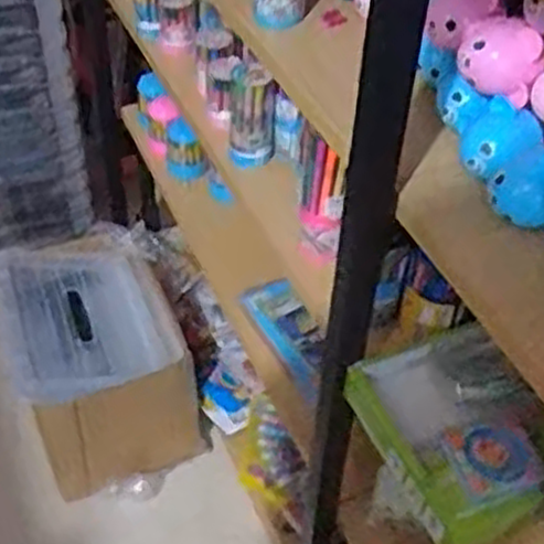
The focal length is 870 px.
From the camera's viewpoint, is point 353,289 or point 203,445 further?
point 203,445

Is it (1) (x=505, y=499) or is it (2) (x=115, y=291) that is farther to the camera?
(2) (x=115, y=291)

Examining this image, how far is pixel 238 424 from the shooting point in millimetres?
1420

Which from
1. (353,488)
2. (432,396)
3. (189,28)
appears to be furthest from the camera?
(189,28)

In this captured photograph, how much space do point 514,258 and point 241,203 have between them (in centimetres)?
71.2

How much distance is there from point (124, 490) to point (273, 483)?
0.307m

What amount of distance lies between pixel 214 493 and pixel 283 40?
0.866 metres

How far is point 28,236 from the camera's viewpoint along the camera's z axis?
5.133ft

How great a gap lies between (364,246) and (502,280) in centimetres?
11.9

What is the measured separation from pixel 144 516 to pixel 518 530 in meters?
0.871

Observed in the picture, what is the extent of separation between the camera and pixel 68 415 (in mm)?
1443

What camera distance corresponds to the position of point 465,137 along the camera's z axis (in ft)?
2.342

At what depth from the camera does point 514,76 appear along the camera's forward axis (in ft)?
2.192

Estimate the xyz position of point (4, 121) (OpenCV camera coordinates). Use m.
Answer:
(-0.439, -0.246, 1.388)

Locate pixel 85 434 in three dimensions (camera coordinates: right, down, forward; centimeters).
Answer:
(-31.8, 27.6, 146.5)

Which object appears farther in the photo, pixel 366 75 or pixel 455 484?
pixel 455 484

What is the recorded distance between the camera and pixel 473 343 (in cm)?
83.3

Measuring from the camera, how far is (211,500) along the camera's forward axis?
149.9cm

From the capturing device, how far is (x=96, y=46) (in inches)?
58.29

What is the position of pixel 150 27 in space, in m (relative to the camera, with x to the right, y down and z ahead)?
(-0.173, -0.348, 1.211)

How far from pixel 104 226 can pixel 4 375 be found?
13.88 inches

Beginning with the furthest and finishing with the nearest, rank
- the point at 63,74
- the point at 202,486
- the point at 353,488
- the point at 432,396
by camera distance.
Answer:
the point at 202,486 > the point at 63,74 > the point at 353,488 > the point at 432,396

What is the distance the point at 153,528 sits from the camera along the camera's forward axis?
1.489 metres
